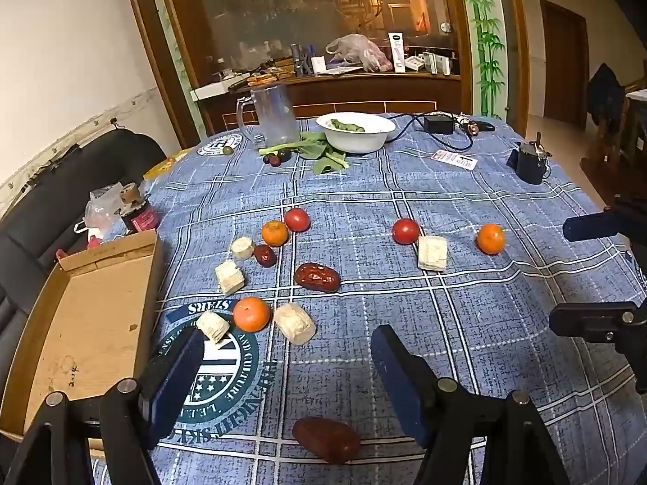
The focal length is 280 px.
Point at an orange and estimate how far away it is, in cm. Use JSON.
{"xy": [251, 313], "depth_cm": 24.4}
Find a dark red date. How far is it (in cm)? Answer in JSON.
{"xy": [314, 276], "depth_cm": 26.1}
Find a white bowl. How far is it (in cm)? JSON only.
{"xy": [354, 142], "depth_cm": 45.2}
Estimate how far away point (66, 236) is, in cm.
88.3
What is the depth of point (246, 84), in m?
1.076
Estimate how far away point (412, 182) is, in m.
0.380
